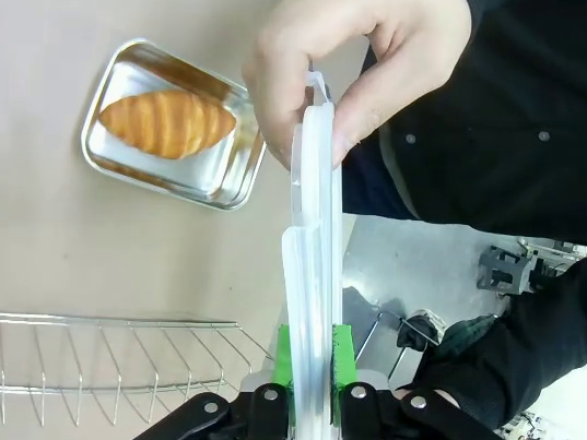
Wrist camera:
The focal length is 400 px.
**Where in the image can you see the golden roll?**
x=165, y=123

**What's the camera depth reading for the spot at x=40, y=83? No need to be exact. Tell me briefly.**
Around 0.31 m.

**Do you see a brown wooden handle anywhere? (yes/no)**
no

